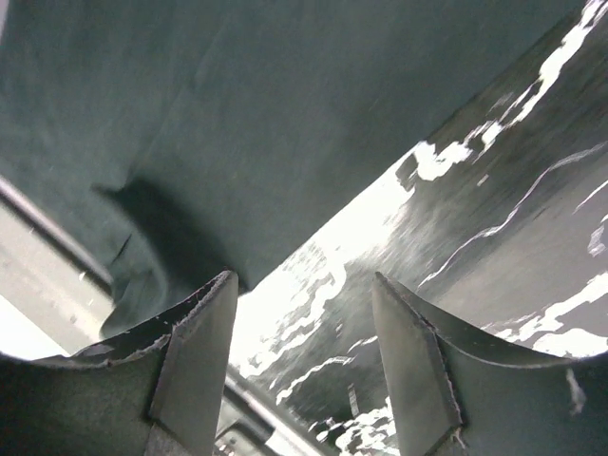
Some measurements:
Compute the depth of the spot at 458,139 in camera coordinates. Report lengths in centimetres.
Approximately 18.8 centimetres.
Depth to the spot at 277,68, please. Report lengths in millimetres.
I'd say 205 millimetres.
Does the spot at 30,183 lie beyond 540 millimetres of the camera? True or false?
false
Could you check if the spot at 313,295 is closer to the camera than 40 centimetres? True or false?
true
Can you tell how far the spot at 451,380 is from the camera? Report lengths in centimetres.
Approximately 6.9 centimetres.
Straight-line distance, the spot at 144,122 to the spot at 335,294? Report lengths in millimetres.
I get 172 millimetres.
